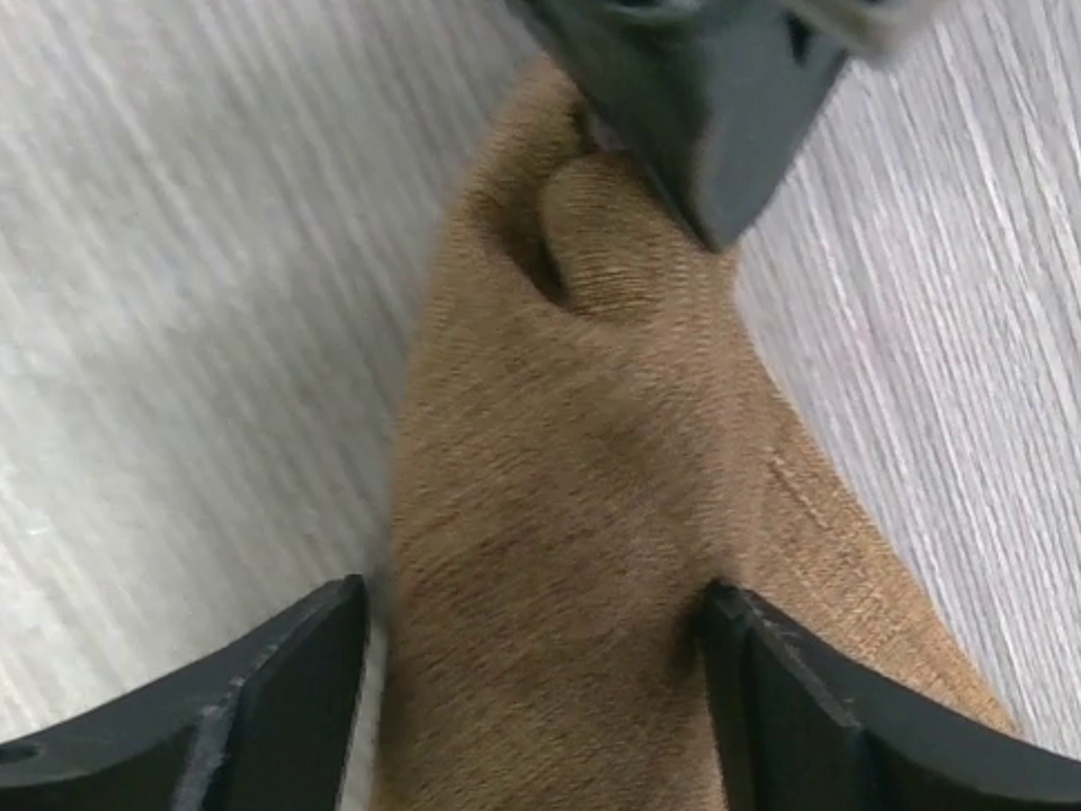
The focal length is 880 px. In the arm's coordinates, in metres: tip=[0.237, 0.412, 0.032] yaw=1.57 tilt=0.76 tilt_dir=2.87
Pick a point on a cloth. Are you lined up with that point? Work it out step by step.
Cloth: pixel (601, 452)
Going straight down, the gripper lands at: (536, 611)
Offset right in the image: about 0.007 m
Offset up in the image: about 0.029 m
Image right, in the arm's axes = (cos(yaw), sin(yaw)) = (cos(1.57), sin(1.57)) = (0.001, 1.000)
Image up, in the arm's axes = (-sin(yaw), cos(yaw)) = (-1.000, 0.001)
Move = offset right * image right + offset up * image up = 0.007 * (0.001, 1.000) + 0.029 * (-1.000, 0.001) = (-0.029, 0.007) m
Target = tip + move = (0.237, 0.412) + (-0.029, 0.007) = (0.208, 0.419) m
Length of the move = sqrt((-0.029)^2 + 0.007^2) = 0.030 m
Lined up (within 0.02 m)? 0.030 >= 0.02, so no
